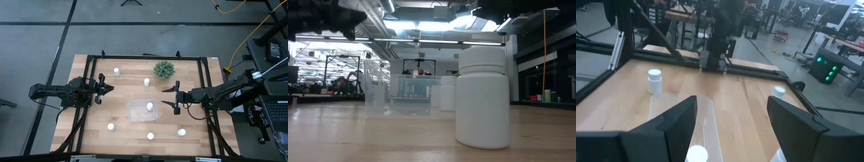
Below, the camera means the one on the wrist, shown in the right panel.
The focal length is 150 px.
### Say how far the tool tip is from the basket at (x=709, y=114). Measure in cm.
around 32 centimeters

